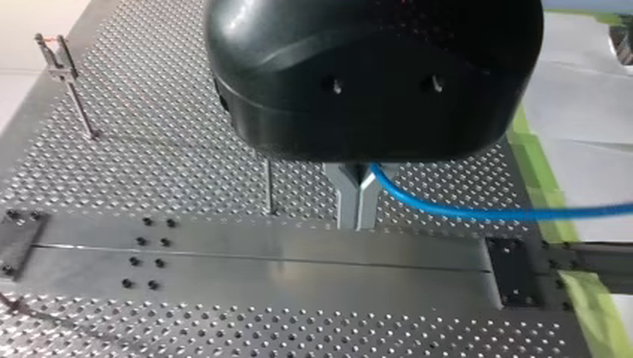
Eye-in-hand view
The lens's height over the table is 20 in.
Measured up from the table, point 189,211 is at 0 in.
